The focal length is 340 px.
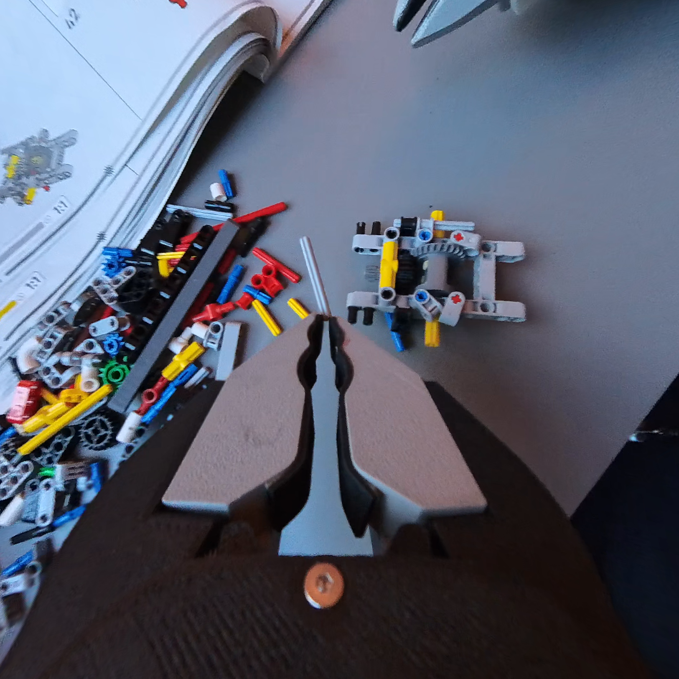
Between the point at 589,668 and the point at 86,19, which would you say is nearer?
the point at 589,668

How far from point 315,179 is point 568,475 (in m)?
0.213

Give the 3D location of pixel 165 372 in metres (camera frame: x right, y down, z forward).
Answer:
(-0.094, 0.019, 0.177)

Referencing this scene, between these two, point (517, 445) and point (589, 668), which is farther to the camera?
point (517, 445)

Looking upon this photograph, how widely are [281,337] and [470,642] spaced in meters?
0.089

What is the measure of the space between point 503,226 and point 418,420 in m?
0.159

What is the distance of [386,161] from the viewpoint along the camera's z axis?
204 millimetres

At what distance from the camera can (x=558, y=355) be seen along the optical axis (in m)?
0.186

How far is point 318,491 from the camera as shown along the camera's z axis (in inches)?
6.88

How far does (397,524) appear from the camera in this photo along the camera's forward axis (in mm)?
66

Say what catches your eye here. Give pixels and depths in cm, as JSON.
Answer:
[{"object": "thin light-grey axle rod", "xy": [314, 274], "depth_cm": 15.4}]

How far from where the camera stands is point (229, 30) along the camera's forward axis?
178 millimetres

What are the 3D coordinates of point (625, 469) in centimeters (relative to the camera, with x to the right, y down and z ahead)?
(17.5, 8.1, 21.1)

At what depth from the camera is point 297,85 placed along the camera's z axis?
0.694 feet

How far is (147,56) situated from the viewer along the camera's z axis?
0.583 feet

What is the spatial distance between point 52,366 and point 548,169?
0.982 feet

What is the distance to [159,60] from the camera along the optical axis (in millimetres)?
177
